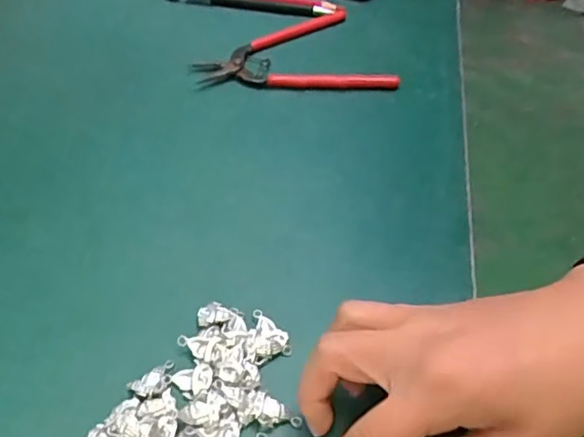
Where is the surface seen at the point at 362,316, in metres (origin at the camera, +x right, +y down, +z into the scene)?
(0.029, 0.040, 0.234)

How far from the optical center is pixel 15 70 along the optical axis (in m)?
0.451

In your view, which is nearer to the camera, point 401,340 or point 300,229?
point 401,340

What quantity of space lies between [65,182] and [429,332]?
0.245 meters

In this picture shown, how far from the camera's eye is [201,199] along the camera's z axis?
345mm

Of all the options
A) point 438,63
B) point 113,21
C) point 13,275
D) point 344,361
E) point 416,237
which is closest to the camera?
point 344,361

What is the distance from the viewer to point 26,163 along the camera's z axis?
363 millimetres

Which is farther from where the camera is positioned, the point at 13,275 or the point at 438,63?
the point at 438,63

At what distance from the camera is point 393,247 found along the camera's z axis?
0.328m

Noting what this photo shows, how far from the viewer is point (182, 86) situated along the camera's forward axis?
431 millimetres

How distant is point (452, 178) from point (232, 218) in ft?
0.460

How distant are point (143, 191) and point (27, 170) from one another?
0.080m

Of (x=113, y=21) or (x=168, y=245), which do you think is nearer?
(x=168, y=245)

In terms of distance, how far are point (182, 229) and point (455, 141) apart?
0.638 feet

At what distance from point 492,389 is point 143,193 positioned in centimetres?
23.2

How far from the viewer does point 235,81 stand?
42.9cm

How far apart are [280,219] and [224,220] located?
0.033 metres

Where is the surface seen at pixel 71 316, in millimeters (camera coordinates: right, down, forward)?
(-113, 50, 284)

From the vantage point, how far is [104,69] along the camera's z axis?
448 millimetres

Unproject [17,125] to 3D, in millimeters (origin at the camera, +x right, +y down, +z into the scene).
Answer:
(-195, -66, 394)

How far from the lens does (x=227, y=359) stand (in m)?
0.261

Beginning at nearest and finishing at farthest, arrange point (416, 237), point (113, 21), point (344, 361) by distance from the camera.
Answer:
point (344, 361) < point (416, 237) < point (113, 21)

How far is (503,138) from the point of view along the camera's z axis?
1.654 metres
